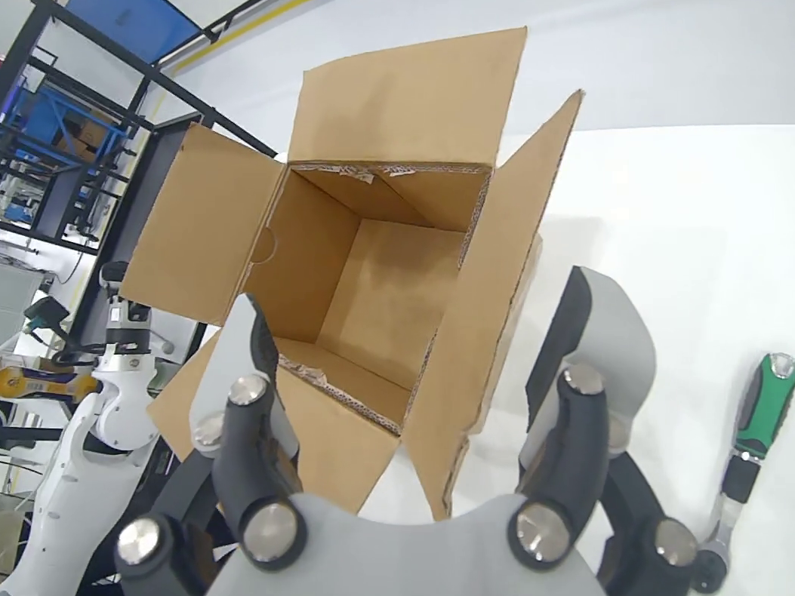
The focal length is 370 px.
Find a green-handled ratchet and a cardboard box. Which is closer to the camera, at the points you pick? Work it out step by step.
Green-handled ratchet: at (769, 393), depth ≈ 26.9 cm
Cardboard box: at (380, 252), depth ≈ 56.7 cm
Depths: 26.9 < 56.7
Closer: green-handled ratchet
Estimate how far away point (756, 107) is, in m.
0.87
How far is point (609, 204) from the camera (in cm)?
39.6
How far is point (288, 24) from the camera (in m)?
2.54
